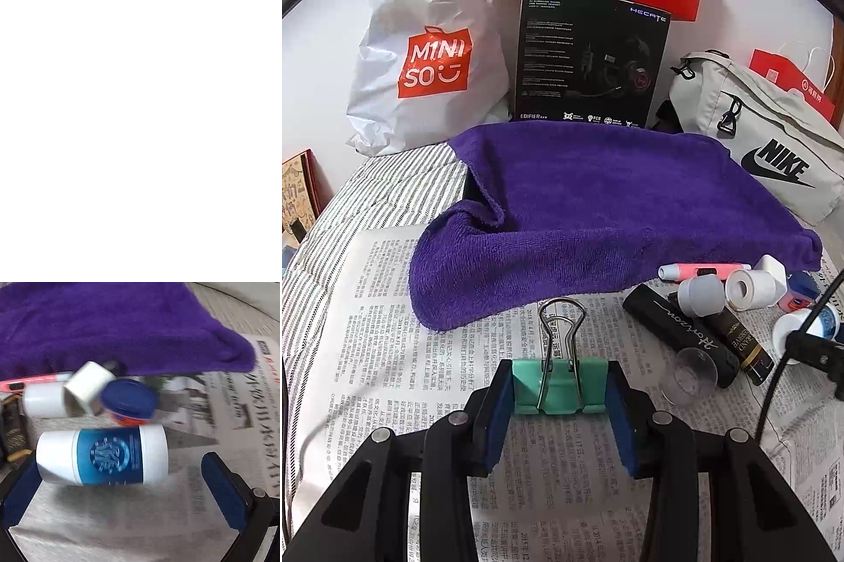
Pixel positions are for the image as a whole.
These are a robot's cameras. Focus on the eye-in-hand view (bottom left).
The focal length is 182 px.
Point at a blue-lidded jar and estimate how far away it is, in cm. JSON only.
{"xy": [129, 402], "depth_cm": 11.0}
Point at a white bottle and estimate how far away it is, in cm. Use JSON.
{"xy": [44, 400], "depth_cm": 12.1}
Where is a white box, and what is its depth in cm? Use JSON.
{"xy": [88, 384], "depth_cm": 12.4}
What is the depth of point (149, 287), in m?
0.224
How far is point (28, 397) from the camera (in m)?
0.120
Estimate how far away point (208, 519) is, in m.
0.093
